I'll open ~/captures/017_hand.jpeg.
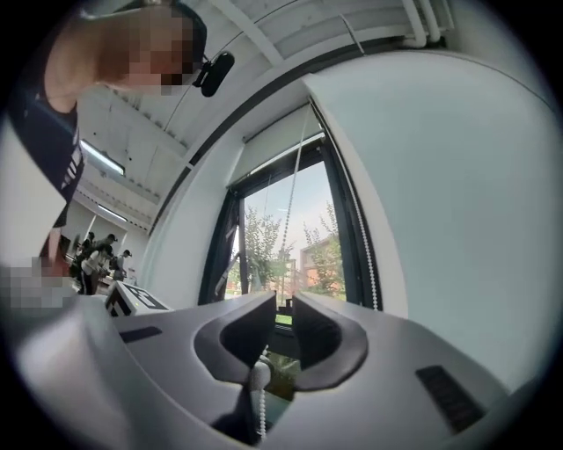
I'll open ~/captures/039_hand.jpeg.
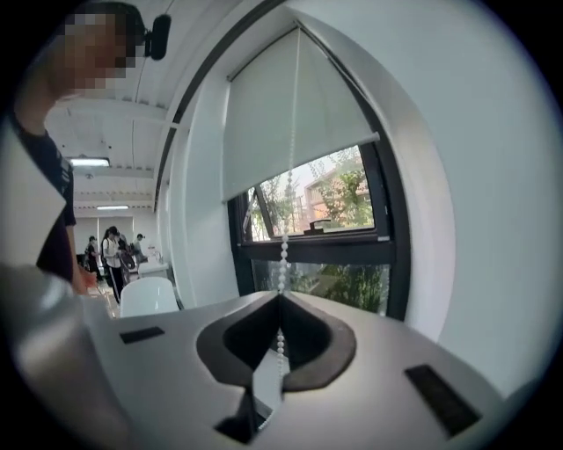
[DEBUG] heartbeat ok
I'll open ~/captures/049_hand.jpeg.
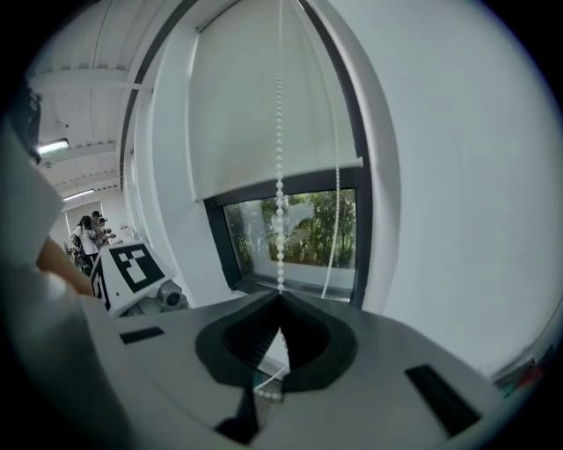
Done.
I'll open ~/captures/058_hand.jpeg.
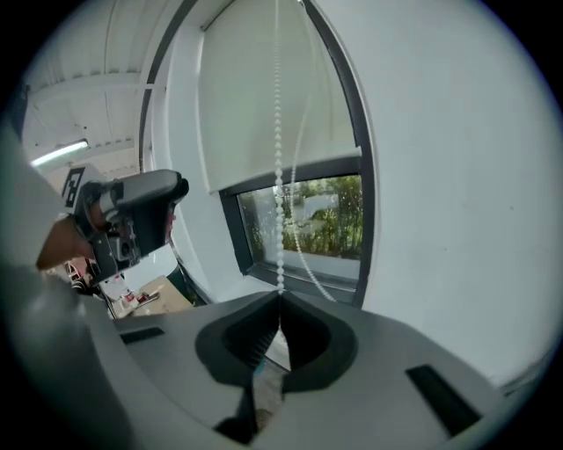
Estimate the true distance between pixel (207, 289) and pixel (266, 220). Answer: 63.3 centimeters.
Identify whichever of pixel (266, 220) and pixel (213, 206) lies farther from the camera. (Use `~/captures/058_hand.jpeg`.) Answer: Pixel (266, 220).
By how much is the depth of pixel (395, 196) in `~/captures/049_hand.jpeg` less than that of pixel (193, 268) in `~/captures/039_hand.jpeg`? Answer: 42.0 centimeters.
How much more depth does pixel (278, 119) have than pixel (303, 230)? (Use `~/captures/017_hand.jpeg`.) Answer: 37.1 centimeters.
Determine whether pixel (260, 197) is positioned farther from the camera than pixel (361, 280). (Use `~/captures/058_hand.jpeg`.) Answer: Yes.
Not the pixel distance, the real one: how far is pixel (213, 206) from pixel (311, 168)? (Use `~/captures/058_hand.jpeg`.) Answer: 59.1 centimeters.
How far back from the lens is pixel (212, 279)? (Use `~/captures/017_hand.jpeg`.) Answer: 63.6 centimeters.
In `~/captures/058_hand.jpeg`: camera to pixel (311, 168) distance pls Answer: 43.3 centimeters.
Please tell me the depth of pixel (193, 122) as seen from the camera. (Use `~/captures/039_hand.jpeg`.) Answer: 58.1 centimeters.
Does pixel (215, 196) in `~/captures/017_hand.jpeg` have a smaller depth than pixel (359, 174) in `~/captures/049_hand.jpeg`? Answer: No.
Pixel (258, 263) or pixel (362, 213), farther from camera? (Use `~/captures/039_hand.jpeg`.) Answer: Pixel (258, 263).
